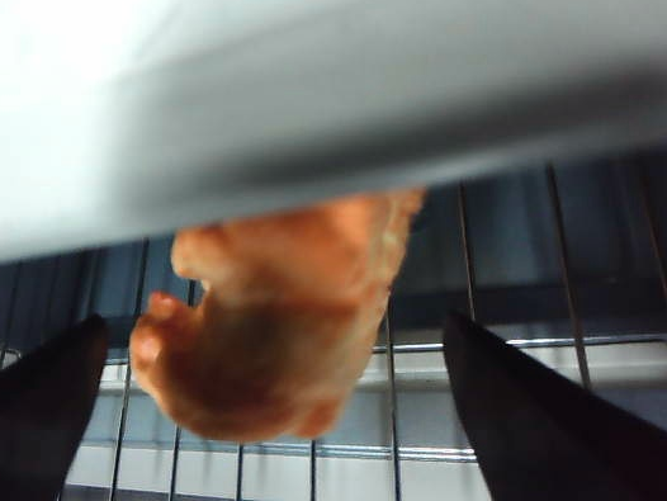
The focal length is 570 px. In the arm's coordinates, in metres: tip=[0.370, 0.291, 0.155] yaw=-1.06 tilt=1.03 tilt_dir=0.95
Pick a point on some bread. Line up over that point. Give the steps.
Bread: at (275, 324)
Going straight down, the gripper lands at: (278, 332)
Gap right in the picture: about -0.003 m
Gap up in the picture: about 0.003 m
Picture right, in the arm's axes = (cos(yaw), sin(yaw)) = (cos(-1.06), sin(-1.06)) = (0.489, -0.872)
Picture up, in the arm's axes = (-sin(yaw), cos(yaw)) = (0.872, 0.489)
Move = gap right * picture right + gap up * picture up = -0.003 * (0.489, -0.872) + 0.003 * (0.872, 0.489) = (0.001, 0.004) m
Target = tip + move = (0.370, 0.291) + (0.001, 0.004) = (0.371, 0.295) m
Distance to move = sqrt(0.001^2 + 0.004^2) = 0.004 m
Lined up before moving (within 0.02 m)? 0.004 < 0.02, so yes
